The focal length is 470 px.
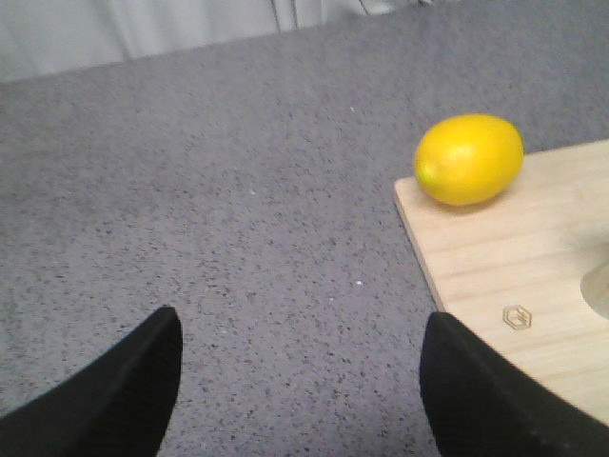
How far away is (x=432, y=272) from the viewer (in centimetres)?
32.4

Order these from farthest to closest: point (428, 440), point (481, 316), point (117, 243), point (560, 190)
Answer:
point (117, 243) > point (560, 190) > point (481, 316) > point (428, 440)

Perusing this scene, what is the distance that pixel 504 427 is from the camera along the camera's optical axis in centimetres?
7.7

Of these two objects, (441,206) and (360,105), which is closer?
(441,206)

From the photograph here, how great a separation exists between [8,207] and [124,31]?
0.886ft

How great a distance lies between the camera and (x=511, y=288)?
0.310 m

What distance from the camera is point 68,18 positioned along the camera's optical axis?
22.16 inches

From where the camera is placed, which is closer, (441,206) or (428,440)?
(428,440)

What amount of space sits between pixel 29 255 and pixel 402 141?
0.344 meters

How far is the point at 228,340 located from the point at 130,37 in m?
0.444

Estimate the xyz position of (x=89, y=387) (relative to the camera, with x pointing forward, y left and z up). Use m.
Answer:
(0.077, 0.035, -0.029)

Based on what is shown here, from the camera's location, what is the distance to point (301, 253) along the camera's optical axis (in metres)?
0.370

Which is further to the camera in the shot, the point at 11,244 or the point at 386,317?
the point at 11,244

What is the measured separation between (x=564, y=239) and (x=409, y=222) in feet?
0.347

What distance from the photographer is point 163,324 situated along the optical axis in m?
0.102

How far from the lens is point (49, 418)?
0.227ft

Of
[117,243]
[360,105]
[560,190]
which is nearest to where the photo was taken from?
[560,190]

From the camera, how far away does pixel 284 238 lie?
1.253 feet

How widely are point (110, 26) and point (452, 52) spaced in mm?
412

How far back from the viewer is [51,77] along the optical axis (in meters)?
0.597

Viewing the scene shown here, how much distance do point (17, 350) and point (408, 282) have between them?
28.7 centimetres

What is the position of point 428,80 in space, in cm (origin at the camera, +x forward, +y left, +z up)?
(50.3, -13.2, 13.7)

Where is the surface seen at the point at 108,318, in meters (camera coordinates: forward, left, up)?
(0.351, 0.146, -0.081)
